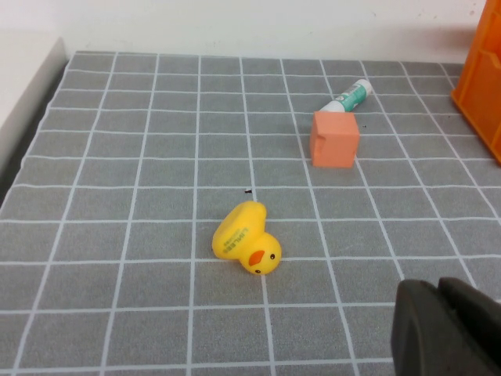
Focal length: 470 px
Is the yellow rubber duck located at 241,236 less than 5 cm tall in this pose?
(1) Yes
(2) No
1
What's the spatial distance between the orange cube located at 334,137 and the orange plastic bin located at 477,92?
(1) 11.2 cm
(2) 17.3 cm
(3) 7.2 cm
2
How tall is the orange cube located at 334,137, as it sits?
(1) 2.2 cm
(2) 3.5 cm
2
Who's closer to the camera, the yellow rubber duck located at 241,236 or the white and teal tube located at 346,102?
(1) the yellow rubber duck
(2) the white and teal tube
1
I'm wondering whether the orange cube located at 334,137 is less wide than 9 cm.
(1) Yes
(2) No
1
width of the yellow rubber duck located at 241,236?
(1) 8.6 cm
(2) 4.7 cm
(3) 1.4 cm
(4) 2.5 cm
2
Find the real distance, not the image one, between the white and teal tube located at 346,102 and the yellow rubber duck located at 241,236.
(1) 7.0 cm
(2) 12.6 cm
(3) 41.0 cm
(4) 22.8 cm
4
